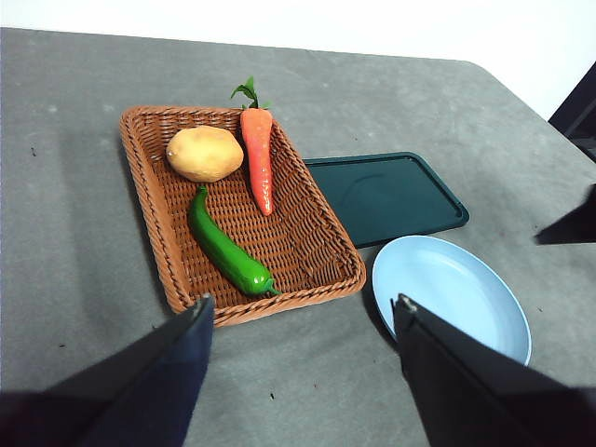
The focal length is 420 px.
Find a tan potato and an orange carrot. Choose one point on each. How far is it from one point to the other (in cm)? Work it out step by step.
Tan potato: at (206, 154), depth ≈ 46.3 cm
Orange carrot: at (259, 158), depth ≈ 50.5 cm
Difference in the image plane ≈ 5.3 cm
Depth difference = 50.5 − 46.3 = 4.2 cm
Straight-line distance = √(difference in the image plane² + depth difference²) = √(5.3² + 4.2²) = 6.8 cm
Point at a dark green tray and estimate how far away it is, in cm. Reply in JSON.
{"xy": [386, 196], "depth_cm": 61.7}
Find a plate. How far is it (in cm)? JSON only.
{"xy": [452, 293], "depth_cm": 52.6}
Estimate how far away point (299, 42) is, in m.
0.85
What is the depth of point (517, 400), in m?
0.07
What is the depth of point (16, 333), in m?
0.34
